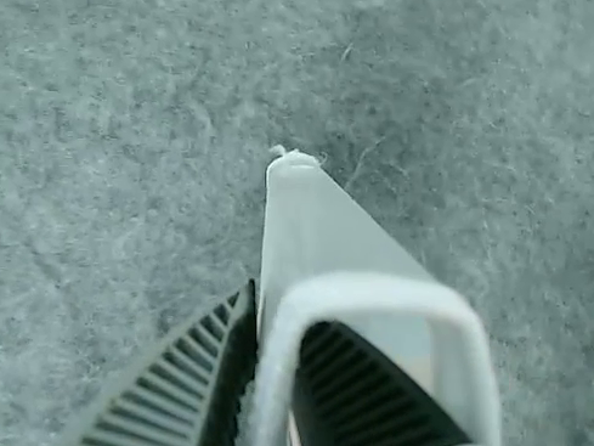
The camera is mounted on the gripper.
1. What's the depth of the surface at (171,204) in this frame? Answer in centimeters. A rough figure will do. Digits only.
27
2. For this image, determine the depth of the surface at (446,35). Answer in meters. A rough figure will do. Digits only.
0.30
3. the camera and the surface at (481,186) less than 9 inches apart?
Nope.
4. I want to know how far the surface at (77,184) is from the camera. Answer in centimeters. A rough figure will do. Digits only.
26
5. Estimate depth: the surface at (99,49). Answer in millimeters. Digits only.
267
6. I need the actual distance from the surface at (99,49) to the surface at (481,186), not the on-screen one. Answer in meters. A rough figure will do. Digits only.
0.21
